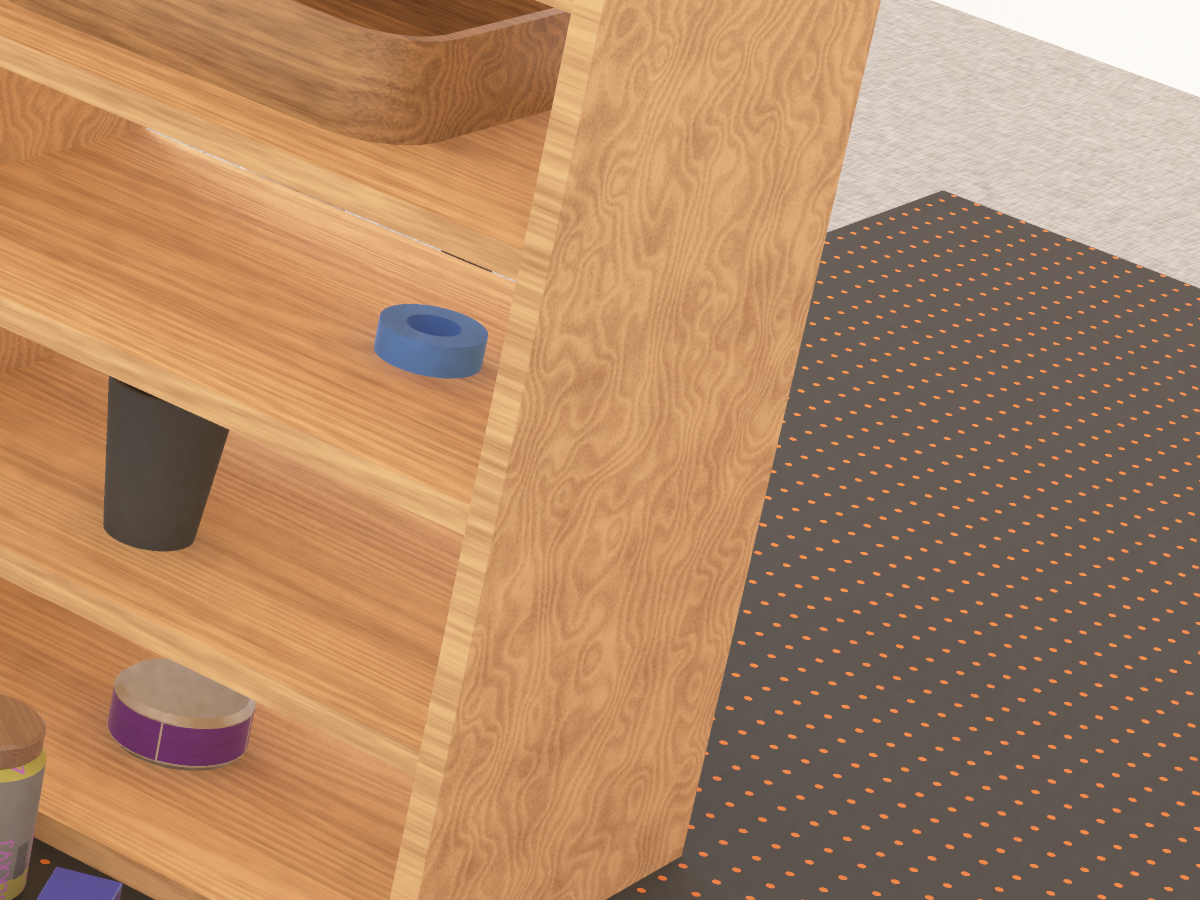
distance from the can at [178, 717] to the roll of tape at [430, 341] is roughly 0.29 m
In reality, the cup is 0.06 m wide.
